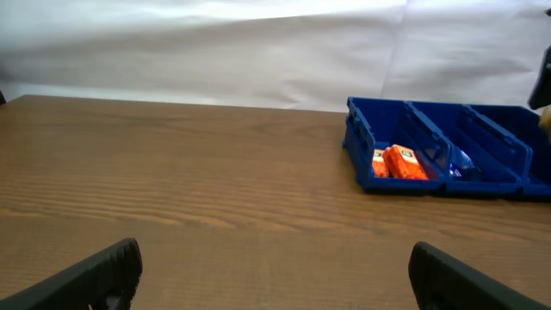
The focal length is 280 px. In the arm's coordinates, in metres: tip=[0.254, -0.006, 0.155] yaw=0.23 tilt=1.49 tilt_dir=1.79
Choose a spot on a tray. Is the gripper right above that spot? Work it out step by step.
Tray: pixel (366, 164)
Where the gripper would land: below the image
Gap right in the image: about 0.120 m
Gap up in the image: about 0.256 m
Image right, in the arm's axes = (cos(yaw), sin(yaw)) = (cos(0.23), sin(0.23)) = (0.974, 0.228)
Image up, in the arm's axes = (-sin(yaw), cos(yaw)) = (-0.228, 0.974)
Move = gap right * image right + gap up * image up = 0.120 * (0.974, 0.228) + 0.256 * (-0.228, 0.974) = (0.059, 0.277) m
Target = tip + move = (0.254, -0.006) + (0.059, 0.277) = (0.313, 0.271) m
Distance to move = sqrt(0.059^2 + 0.277^2) = 0.283 m
Lined up (within 0.02 m)? 0.283 >= 0.02, so no
